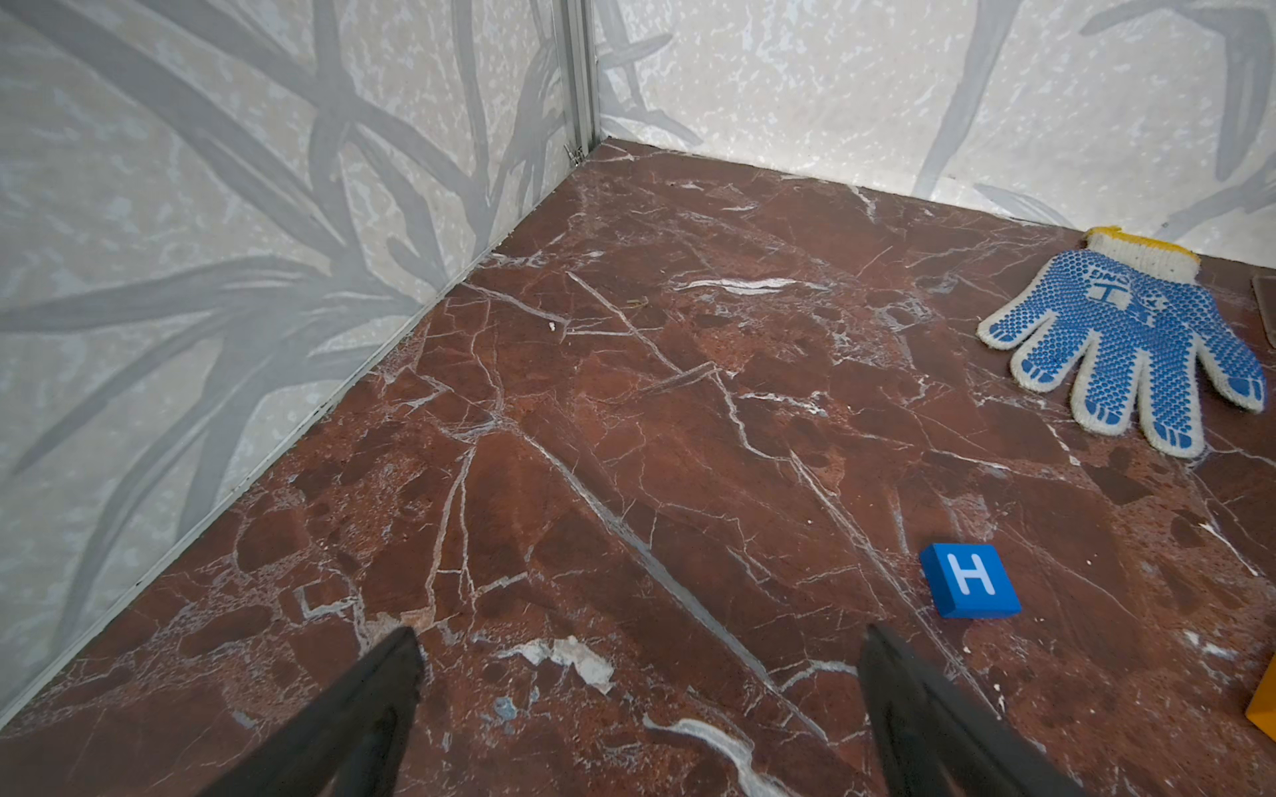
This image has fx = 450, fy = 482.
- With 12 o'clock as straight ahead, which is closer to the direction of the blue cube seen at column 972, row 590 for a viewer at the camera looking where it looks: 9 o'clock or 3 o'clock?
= 3 o'clock
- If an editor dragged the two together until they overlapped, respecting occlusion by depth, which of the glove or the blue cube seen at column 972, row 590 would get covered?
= the glove
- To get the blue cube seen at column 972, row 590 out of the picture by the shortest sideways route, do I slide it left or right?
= right
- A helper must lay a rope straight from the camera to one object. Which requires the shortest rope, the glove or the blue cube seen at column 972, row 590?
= the blue cube
